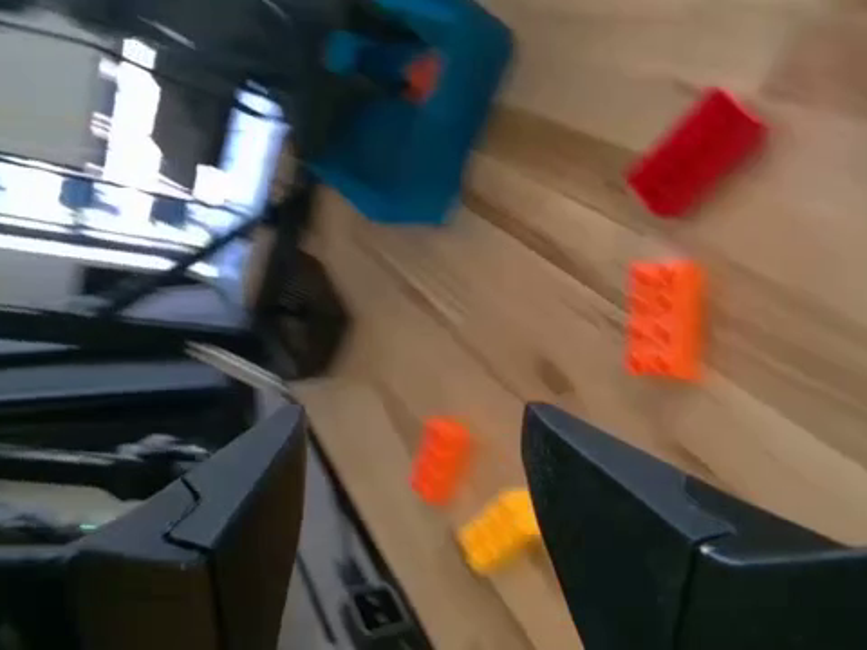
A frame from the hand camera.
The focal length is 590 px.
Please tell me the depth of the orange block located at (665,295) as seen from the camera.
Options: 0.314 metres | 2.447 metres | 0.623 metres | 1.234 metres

0.314 metres

